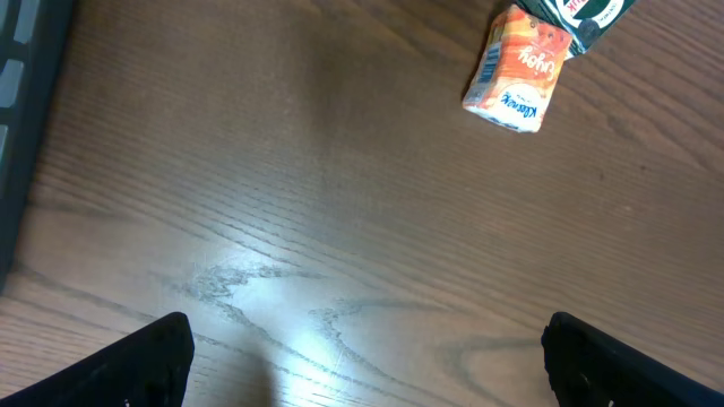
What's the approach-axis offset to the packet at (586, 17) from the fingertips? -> Looks like 8.5 inches.
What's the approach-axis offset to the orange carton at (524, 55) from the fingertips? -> Looks like 7.8 inches.
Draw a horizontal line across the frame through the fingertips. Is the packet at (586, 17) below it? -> No.
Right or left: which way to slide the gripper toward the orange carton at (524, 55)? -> Right, that's it.
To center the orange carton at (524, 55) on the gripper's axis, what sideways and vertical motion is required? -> Go 4.3 inches to the right and 2.1 inches up.
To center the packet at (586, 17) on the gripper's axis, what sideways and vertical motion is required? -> In the gripper's own frame, pointing the fingers straight at the packet at (586, 17) calls for a shift of 6.1 inches to the right and 3.1 inches up.
